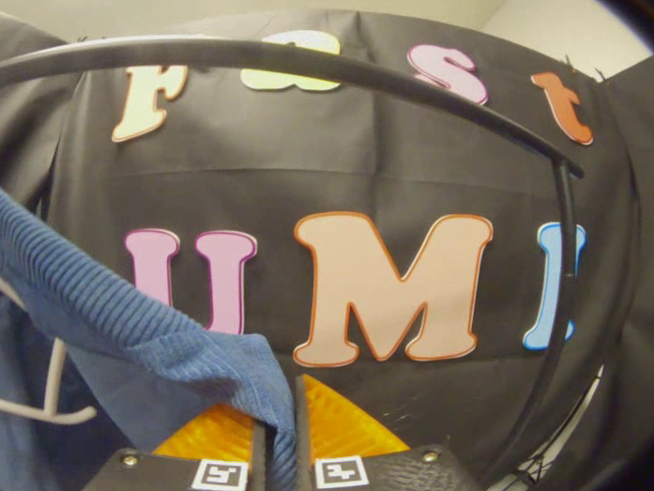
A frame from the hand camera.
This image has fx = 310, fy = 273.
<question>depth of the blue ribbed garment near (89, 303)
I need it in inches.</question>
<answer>approximately 3.3 in</answer>
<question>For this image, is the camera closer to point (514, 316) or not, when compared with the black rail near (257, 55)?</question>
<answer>nope</answer>
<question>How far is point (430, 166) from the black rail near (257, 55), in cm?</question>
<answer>approximately 47.5 cm</answer>
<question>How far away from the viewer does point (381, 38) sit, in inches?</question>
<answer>approximately 23.5 in</answer>
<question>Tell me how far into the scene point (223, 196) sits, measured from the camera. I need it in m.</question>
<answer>approximately 0.517 m</answer>
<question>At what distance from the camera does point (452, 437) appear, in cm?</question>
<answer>approximately 45.1 cm</answer>
